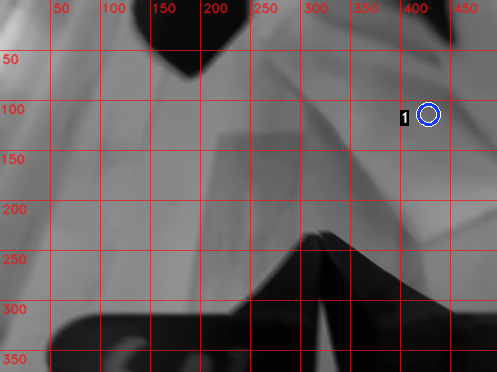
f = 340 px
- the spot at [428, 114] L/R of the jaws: right
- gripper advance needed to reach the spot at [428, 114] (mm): 57
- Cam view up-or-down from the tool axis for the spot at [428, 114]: up
